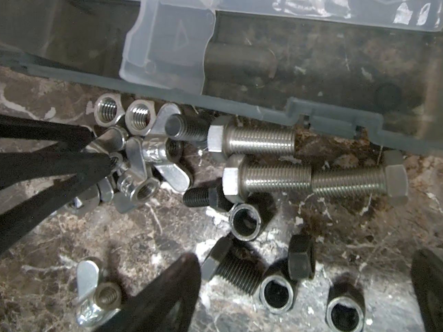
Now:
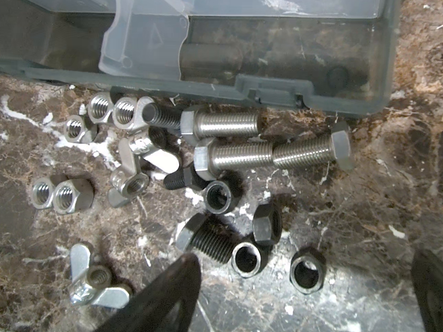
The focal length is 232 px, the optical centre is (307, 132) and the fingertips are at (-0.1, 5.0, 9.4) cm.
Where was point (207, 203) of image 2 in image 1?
[233, 226]
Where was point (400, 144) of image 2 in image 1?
out of view
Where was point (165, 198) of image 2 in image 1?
[183, 215]
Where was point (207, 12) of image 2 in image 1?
[237, 8]
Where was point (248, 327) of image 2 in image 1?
out of view
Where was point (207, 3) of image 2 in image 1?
out of view
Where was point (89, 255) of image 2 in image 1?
[98, 272]
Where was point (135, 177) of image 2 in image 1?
[146, 182]
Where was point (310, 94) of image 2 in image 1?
[378, 128]
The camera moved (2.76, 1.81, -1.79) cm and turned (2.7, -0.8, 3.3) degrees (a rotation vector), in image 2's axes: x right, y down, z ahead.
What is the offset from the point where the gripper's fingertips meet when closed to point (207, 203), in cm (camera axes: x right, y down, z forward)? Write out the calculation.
Match in image 1: (233, 226)
Lens distortion: small
With the camera's turn undone = (233, 226) rotated by (-2.7, 0.8, -3.3) degrees = (241, 243)
Disparity in y = 243 - 203 = 40 px
Pixels from centre = 243 - 132 = 111 px
Depth = (focal length × move down - pixels from centre × move ahead) / disparity = (232 × 1.81 - 111 × (-1.79)) / 40 = (419.92 - (-198.69)) / 40 = 618.61 / 40 = 15.5 cm
Right of the camera ≈ -6.7 cm
Down from the camera ≈ 4.5 cm
Offset = (right, down, depth) - fingertips = (-6.7, 4.5, 15.5) - (-0.1, 5.0, 9.4) = (-6.6, -0.5, 6.1) cm
Is that point where the fingertips would close? no
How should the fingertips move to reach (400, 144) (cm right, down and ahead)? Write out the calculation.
Match in image 1: out of view, so can't triangulate
Depth ≈ 14.4 cm
Right of the camera = (x - centre x) × depth / focal length = (400 - 307) × 14.4 / 232 = 5.8 cm
Down from the camera = (y - centre y) × depth / focal length = (144 - 132) × 14.4 / 232 = 0.7 cm
Offset = (right, down, depth) - fingertips = (5.8, 0.7, 14.4) - (-0.1, 5.0, 9.4) = (5.9, -4.3, 5.0) cm
Is that point where the fingertips would close? no
